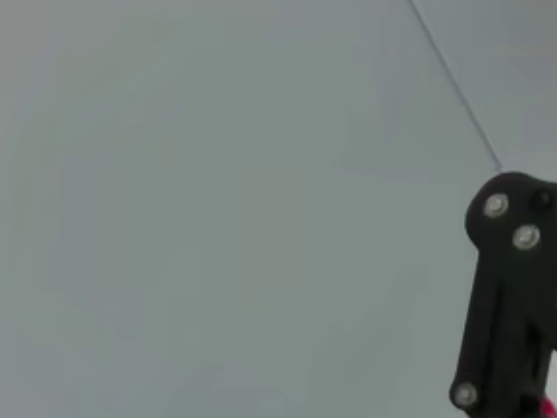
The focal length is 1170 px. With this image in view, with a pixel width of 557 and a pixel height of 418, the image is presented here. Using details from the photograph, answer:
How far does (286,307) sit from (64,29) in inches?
6.32

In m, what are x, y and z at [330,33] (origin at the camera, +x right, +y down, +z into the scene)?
(0.024, -0.083, 0.570)

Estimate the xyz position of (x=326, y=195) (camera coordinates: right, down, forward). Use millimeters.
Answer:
(22, -6, 553)

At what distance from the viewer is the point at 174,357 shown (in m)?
0.468

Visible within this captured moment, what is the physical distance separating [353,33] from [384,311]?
0.447 feet

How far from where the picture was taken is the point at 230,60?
51.4cm

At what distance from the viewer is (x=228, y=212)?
0.502m

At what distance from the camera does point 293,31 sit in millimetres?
548

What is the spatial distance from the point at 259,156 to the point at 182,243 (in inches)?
2.52

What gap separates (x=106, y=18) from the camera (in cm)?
46.3

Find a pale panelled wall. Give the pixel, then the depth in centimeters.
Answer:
(49, 183), 43.1 centimeters

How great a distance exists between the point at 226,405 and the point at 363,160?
15.2 centimetres

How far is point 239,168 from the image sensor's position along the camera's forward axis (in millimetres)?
511

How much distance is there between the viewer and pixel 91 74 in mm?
453

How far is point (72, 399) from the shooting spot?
42.7 centimetres
